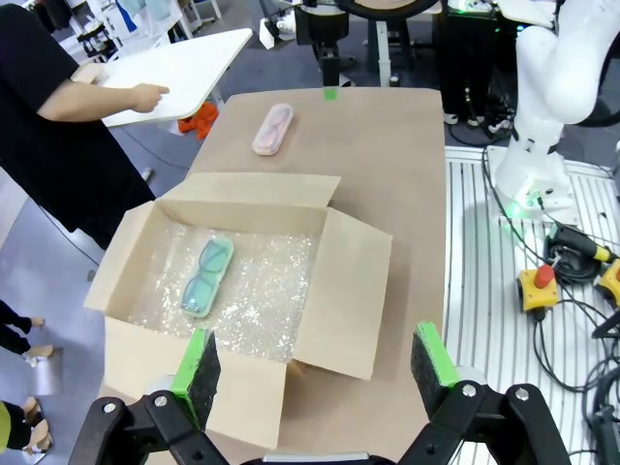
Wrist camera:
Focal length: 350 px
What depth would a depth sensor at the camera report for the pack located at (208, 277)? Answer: 61.7 centimeters
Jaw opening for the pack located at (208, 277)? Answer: 5.0 centimeters
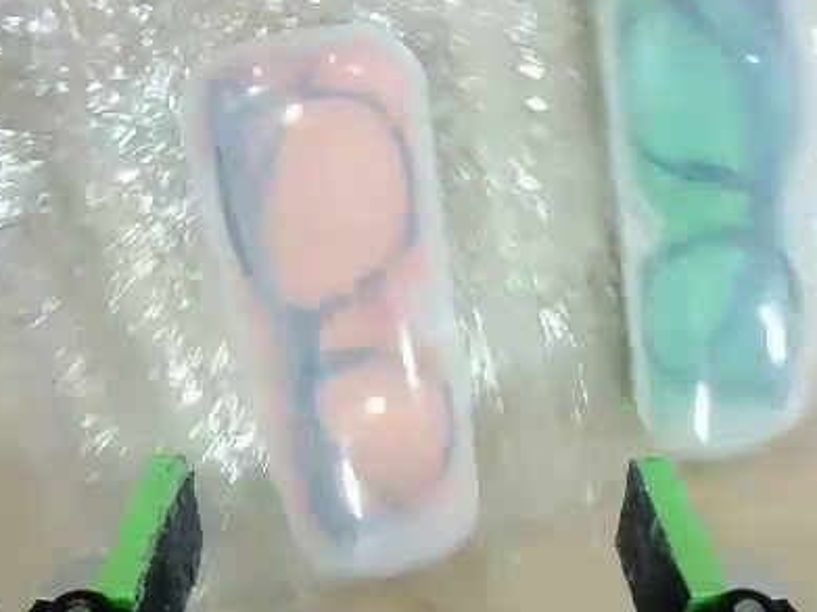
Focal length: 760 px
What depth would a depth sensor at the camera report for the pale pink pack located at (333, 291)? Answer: 22.3 centimeters
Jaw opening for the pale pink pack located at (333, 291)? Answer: 6.6 centimeters
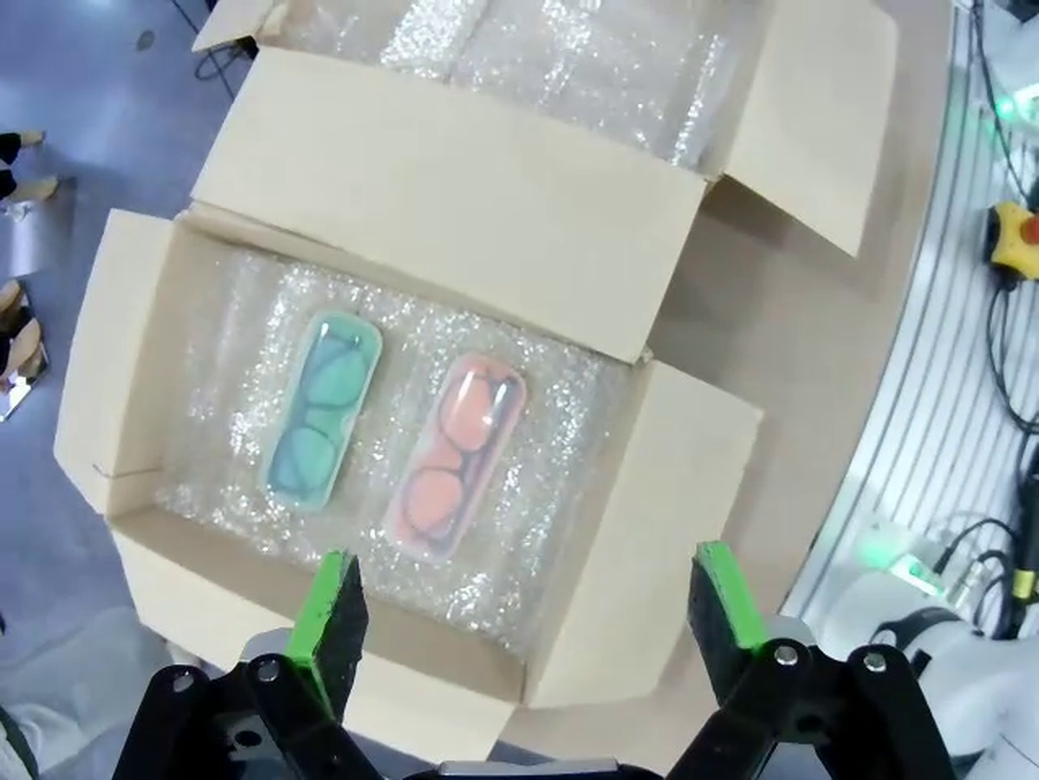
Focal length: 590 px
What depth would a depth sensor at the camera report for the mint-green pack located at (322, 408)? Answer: 46.1 centimeters
